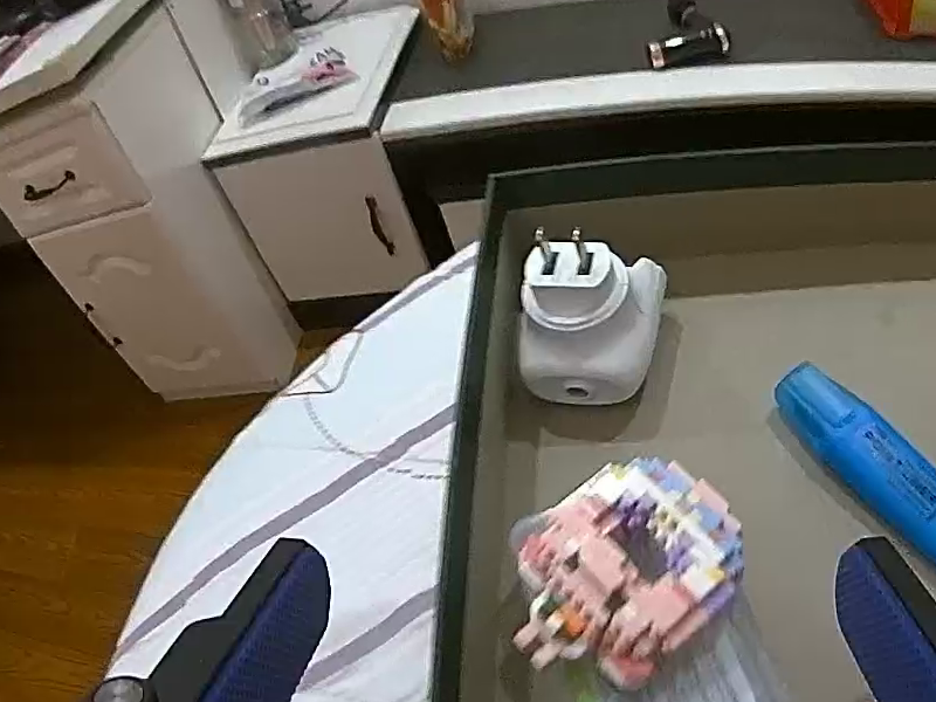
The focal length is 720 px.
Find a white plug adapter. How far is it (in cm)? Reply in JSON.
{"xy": [589, 329], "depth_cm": 24.3}
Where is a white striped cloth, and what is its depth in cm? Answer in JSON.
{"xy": [314, 469], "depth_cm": 27.3}
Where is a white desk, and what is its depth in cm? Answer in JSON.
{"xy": [8, 130], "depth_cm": 73.1}
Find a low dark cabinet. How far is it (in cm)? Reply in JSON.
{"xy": [747, 60], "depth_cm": 97.5}
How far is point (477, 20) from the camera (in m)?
1.168
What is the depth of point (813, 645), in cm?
20.3
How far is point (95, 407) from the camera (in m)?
1.291
